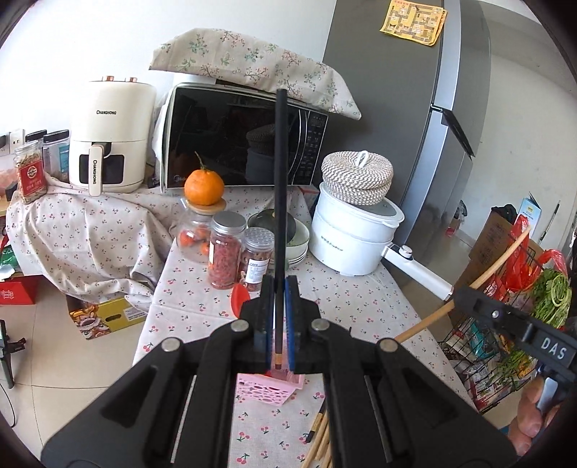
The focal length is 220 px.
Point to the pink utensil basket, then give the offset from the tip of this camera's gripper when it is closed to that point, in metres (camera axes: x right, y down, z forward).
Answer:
[269,389], offset (-0.011, 0.157, 0.078)

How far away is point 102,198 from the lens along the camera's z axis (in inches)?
16.11

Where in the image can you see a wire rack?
[479,355]

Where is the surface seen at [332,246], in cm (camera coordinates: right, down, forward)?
(12.6, 4.8, 51.3)

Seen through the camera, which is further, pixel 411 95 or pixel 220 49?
pixel 411 95

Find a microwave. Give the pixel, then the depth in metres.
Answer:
(245, 144), 0.533 metres

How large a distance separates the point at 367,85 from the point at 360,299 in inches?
28.00

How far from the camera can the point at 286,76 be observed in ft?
1.512

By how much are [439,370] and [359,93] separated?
34.46 inches

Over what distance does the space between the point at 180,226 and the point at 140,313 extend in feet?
1.164

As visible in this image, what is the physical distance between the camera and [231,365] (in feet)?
0.200

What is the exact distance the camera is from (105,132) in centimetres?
35.8

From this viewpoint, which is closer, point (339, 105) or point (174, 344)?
point (174, 344)

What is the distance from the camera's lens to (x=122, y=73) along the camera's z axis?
17.94 inches

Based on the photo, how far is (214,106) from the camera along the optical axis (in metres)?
0.431

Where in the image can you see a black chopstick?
(280,187)

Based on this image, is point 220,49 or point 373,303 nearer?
point 220,49

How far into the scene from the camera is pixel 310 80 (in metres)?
0.494

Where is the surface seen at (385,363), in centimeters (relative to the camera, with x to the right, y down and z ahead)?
(3.3, 4.3, 5.4)

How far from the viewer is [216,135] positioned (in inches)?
18.70

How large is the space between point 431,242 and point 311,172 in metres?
0.752
